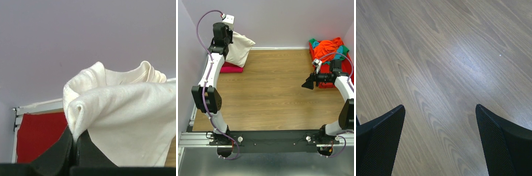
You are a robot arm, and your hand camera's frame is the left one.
Need depth of the cream-white t-shirt at [136, 116] from the camera. [millimetres] No need to be exact.
177 mm.
At what distance from the camera does the dark red cloth at [40, 134] appear? [millimetres] No need to be exact.
447 mm.
How far off is the surface at [84, 96] from whoever took this picture? [millimetres] No need to be exact.
141 mm.
